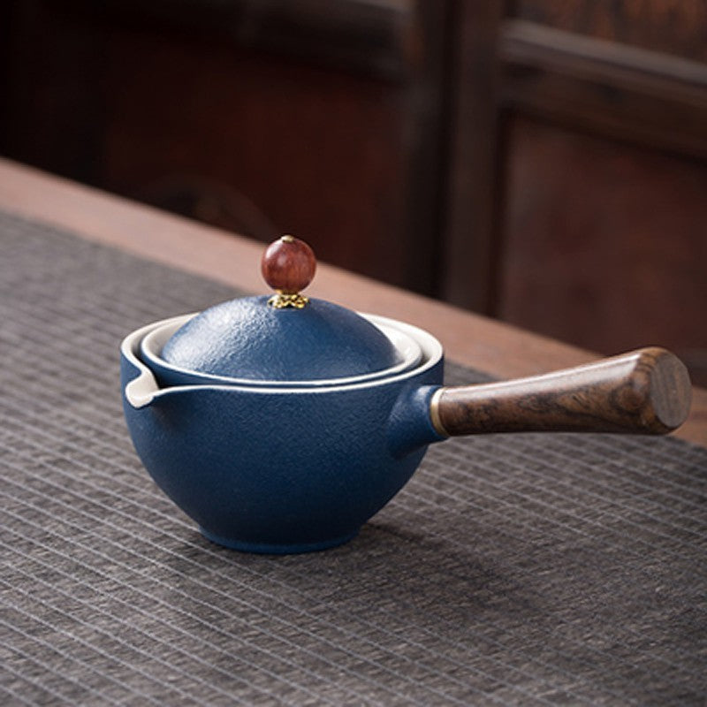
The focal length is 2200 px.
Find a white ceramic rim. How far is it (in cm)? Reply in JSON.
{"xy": [152, 391], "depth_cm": 65.4}
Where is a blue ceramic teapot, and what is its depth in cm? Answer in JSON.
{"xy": [337, 408], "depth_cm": 64.7}
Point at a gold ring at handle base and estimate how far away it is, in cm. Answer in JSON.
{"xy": [437, 414], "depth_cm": 65.1}
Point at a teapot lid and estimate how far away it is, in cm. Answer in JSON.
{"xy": [281, 330], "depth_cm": 66.0}
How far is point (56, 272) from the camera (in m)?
0.976
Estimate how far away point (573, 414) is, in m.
0.617
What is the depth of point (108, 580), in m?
0.662
